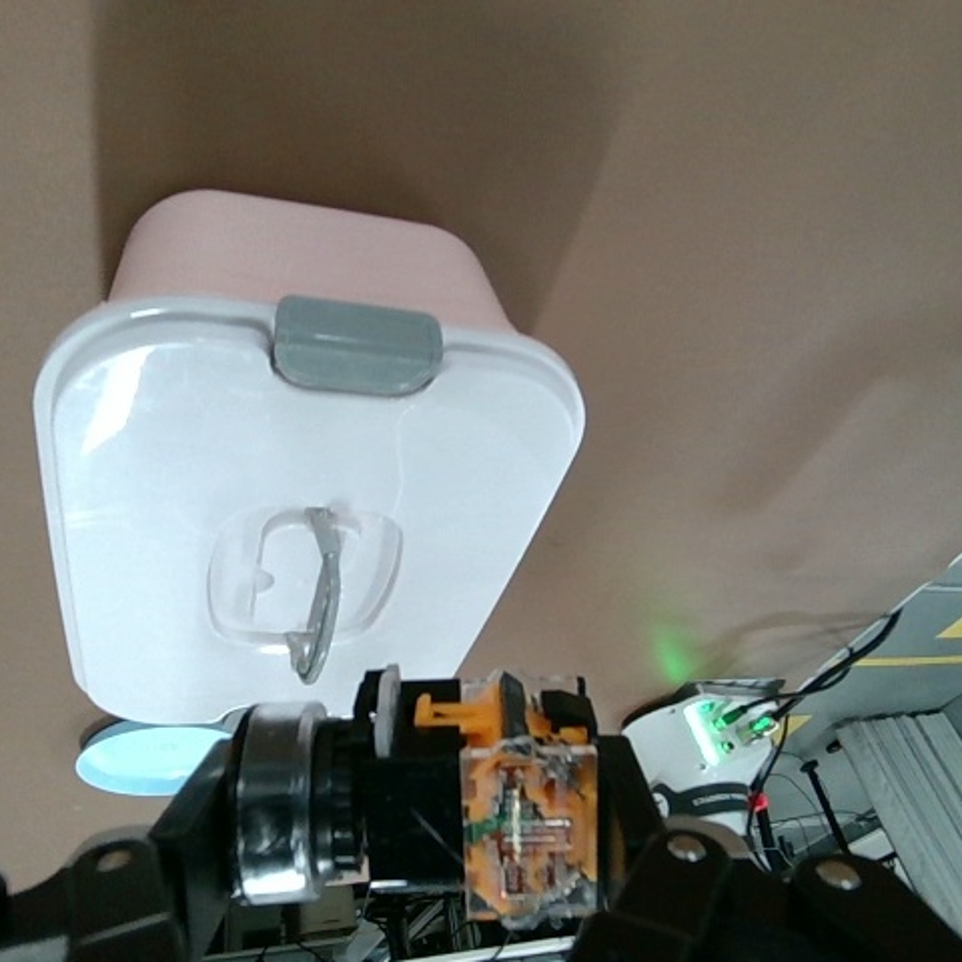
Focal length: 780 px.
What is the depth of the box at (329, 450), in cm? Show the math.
Actual size ≈ 23.1 cm
Endpoints: (44, 465), (580, 437)
Apparent size = sqrt((580 - 44)^2 + (465 - 437)^2) = 537 px
Depth = focal length * actual size / apparent size = 780 * 23.1 / 537 = 33.6 cm
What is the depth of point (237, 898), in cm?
13.4
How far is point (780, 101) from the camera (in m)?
0.42
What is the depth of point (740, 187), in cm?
45.6
